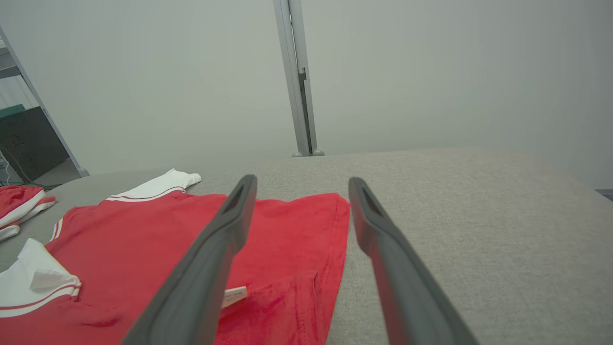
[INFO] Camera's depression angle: 29 deg
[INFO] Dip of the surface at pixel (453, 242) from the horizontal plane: 0 deg
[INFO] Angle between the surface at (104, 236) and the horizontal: 1 deg
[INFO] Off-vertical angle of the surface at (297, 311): 66 deg
